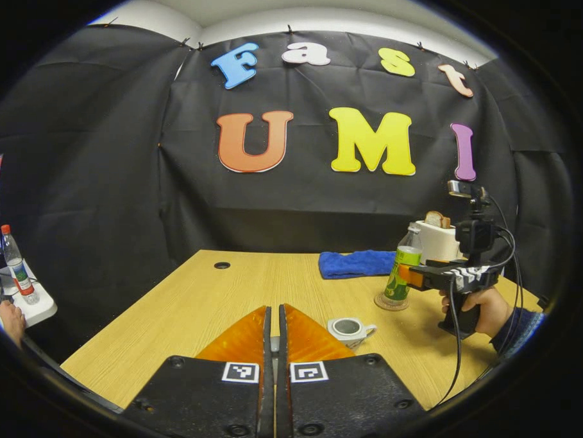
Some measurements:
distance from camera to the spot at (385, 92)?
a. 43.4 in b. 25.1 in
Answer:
b.
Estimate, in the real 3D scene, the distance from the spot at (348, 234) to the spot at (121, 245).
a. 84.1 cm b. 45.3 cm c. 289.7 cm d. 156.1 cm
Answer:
a.
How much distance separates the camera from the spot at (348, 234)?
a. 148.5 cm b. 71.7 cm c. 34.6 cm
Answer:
b.
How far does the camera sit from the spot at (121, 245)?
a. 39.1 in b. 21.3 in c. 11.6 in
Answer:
b.
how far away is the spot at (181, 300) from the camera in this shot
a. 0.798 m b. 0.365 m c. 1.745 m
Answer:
b.
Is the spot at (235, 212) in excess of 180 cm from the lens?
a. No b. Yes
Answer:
a.
